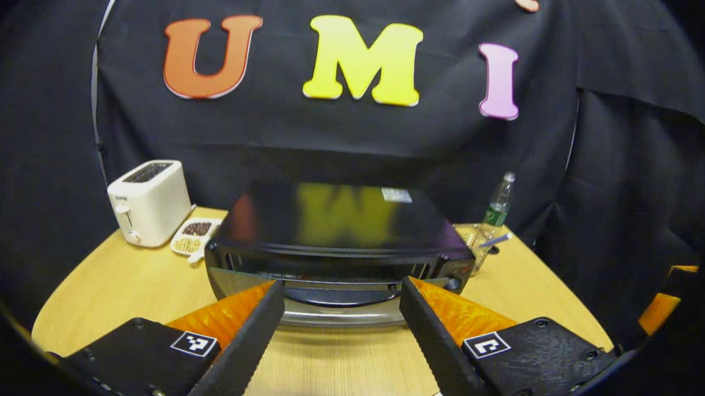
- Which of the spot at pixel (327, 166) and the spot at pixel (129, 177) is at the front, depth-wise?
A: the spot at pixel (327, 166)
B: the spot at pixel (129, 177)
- B
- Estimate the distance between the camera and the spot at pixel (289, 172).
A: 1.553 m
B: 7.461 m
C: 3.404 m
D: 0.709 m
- D
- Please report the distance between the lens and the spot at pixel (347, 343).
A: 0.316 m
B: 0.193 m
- A
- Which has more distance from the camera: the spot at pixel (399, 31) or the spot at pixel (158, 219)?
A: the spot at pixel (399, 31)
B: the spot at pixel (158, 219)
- A
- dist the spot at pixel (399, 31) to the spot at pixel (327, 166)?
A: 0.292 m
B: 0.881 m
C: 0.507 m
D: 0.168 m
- C
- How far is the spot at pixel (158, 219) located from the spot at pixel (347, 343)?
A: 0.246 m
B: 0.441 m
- B
